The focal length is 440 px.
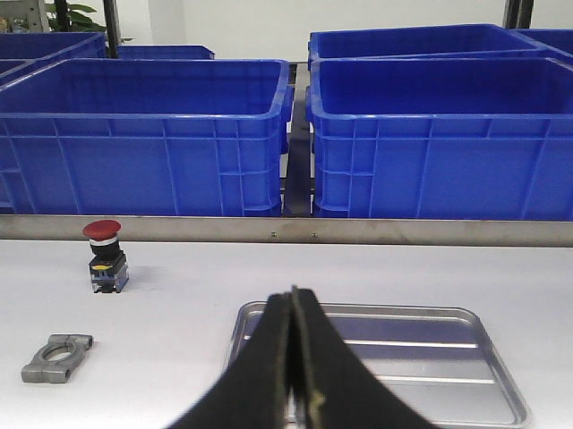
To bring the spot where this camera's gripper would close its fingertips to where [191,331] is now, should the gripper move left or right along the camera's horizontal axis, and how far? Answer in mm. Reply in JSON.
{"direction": "left", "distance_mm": 94}

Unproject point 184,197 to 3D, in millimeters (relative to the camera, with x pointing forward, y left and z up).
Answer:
(605, 136, 9)

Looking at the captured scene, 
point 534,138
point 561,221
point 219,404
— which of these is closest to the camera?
point 219,404

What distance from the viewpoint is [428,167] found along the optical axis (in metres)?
0.56

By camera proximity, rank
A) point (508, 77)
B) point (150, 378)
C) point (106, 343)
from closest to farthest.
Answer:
point (150, 378) → point (106, 343) → point (508, 77)

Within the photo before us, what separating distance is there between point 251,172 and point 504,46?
2.275 ft

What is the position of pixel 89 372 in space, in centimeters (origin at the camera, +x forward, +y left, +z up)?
(38.3, 16.7, -14.5)

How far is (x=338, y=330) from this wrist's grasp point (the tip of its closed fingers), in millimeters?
330

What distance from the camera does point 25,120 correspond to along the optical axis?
21.89 inches

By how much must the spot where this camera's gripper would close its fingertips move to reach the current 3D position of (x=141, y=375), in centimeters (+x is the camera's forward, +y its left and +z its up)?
(26.2, 12.4, -11.4)

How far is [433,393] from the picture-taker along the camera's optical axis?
35.5 centimetres

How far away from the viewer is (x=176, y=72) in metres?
0.82

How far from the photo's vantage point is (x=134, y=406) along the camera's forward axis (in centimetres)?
34.8

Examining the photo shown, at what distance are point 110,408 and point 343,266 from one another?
29.9 cm

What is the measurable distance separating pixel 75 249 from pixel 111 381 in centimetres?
27.5

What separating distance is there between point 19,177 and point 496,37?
97.1cm

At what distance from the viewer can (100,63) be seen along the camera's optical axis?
819mm

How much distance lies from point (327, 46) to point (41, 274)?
0.81 m

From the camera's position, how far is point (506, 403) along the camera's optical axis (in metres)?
0.35

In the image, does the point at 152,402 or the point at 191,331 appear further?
the point at 191,331

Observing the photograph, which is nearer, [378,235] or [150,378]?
[150,378]

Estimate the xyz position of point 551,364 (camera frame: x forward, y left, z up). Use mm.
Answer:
(387, -234, -139)

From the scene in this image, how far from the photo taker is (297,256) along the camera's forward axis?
0.57m

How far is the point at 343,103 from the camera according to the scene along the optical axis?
821mm

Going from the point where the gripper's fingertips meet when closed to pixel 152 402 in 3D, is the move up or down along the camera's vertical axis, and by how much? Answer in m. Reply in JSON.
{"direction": "down", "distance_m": 0.125}

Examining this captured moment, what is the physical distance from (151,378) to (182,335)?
58 millimetres
